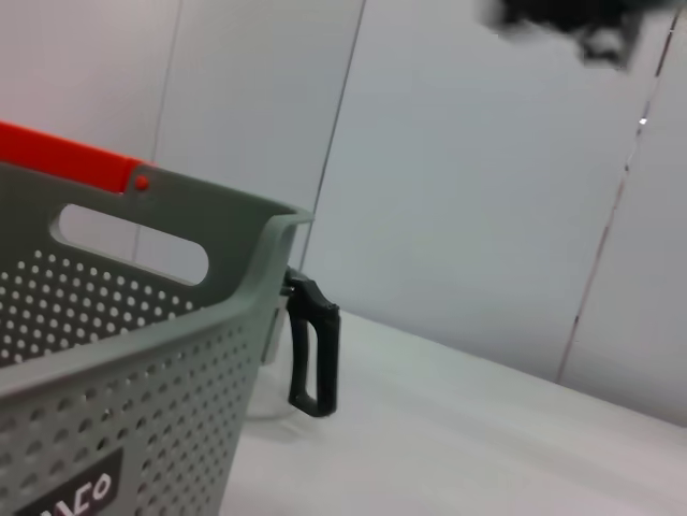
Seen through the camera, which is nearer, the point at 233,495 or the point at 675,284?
the point at 233,495

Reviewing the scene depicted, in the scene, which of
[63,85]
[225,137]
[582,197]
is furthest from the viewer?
[582,197]

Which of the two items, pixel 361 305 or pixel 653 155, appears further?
pixel 361 305

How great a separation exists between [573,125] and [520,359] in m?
0.305

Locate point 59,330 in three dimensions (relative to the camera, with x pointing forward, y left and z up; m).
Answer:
(0.411, 0.172, -0.043)

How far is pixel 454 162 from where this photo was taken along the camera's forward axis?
2.835 ft

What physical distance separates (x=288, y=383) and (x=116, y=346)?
41.4 cm

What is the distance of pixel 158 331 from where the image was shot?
0.220m

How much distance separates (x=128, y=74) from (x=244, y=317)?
1.092ft

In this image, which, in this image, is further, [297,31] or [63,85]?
[297,31]

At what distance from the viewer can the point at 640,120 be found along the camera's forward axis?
78.6 cm

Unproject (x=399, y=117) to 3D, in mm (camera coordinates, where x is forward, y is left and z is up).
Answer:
(883, -85, 194)

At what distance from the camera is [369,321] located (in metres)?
0.906

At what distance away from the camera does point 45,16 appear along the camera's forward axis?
45.7cm

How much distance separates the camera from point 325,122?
2.957 ft

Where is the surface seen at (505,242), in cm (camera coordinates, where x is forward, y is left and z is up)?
(85.2, -21.9, 2.5)

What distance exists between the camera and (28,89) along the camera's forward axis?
0.459 metres

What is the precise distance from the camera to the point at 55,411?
0.185 m

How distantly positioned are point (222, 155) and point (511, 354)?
0.453 metres

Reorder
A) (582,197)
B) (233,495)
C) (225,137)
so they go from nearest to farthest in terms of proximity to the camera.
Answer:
(233,495), (225,137), (582,197)

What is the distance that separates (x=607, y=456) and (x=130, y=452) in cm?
53.3

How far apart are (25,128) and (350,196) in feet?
1.804

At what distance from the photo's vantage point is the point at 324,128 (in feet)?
2.965
